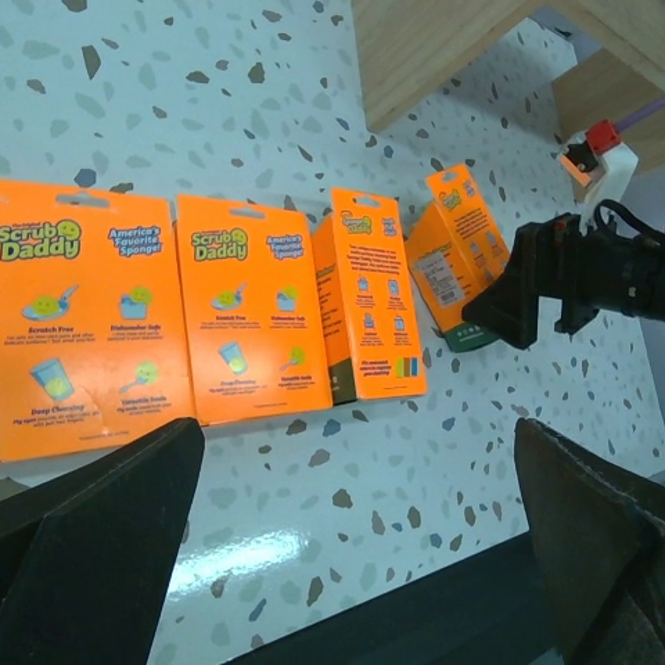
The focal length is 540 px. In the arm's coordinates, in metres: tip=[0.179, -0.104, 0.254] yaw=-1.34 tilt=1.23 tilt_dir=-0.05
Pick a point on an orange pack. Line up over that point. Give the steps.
Orange pack: at (79, 280)
Spot straight below the gripper: (124, 465)
Error right in the picture ≈ -0.047 m
Error up in the picture ≈ 0.097 m
Picture right, in the arm's axes = (cos(yaw), sin(yaw)) = (cos(-1.34), sin(-1.34)) = (0.229, -0.973)
Picture up, in the arm's axes = (-sin(yaw), cos(yaw)) = (0.973, 0.229)
Move = error right × picture right + error up × picture up = -0.047 × (0.229, -0.973) + 0.097 × (0.973, 0.229) = (0.084, 0.068) m
Goal = tip + move = (0.179, -0.104) + (0.084, 0.068) = (0.263, -0.036) m
Length of the move = √(0.084² + 0.068²) = 0.108 m
Lined up already (within 0.02 m)? 0.108 ≥ 0.02, so no
